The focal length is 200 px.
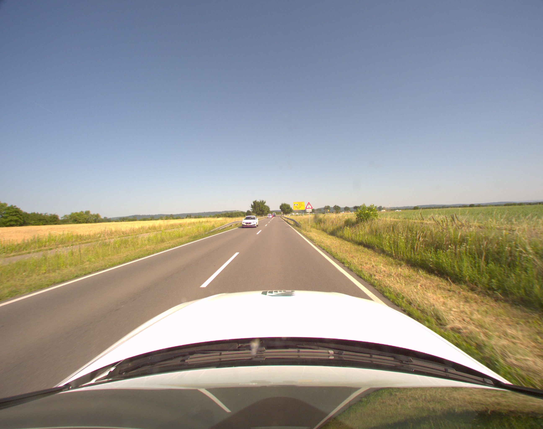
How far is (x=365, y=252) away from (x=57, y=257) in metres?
11.0

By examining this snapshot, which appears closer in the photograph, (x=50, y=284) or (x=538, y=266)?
(x=538, y=266)

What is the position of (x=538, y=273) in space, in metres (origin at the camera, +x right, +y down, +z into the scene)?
(4.96, 1.12, 3.83)

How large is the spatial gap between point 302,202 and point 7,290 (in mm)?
41242

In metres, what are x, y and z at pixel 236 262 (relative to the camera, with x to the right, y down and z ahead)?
(-1.25, 1.58, 6.59)

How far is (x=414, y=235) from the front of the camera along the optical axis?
6969 millimetres

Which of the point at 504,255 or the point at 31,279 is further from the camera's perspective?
the point at 31,279

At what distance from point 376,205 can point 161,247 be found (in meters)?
12.6

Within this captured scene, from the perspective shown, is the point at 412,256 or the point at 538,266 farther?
the point at 412,256

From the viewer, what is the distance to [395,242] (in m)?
7.99

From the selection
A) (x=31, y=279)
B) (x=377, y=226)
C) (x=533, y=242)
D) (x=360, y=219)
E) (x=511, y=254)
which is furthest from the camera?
(x=360, y=219)

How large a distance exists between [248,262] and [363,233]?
24.7 ft

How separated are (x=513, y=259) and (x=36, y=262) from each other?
13.3 m

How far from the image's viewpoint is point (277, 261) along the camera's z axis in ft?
21.8

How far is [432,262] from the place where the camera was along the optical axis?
565 cm

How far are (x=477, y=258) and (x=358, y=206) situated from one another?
336 inches

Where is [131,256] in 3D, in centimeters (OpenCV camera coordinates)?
(-561, 165, 794)

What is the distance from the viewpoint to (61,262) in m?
6.96

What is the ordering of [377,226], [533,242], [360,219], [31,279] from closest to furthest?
[533,242], [31,279], [377,226], [360,219]

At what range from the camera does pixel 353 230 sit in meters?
12.6

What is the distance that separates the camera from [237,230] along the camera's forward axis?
21143 millimetres

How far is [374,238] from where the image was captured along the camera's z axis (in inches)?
367

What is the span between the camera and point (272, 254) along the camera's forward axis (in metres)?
7.83
